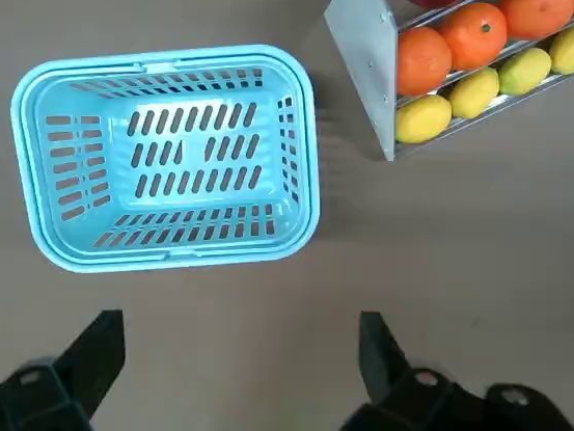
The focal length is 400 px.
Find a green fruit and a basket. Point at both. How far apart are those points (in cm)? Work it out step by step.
Green fruit: pixel (476, 90), depth ≈ 54.1 cm
Basket: pixel (165, 160), depth ≈ 61.5 cm
Gap across the image ≈ 44.8 cm
Depth gap = 61.5 - 54.1 = 7.4 cm
Total distance = √(gap across the image² + depth gap²) = √(44.8² + 7.4²) = 45.4 cm
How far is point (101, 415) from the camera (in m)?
0.67
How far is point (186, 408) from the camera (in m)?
0.67
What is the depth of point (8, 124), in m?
0.60
